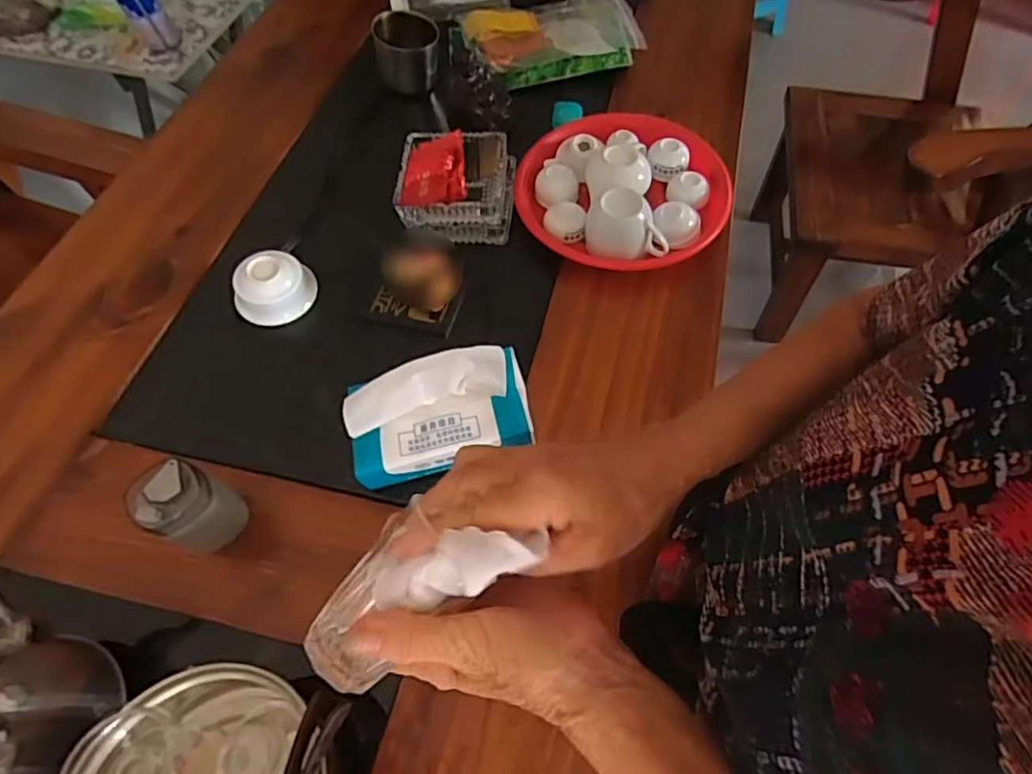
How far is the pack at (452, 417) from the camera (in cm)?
54.6
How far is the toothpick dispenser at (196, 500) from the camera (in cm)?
50.3
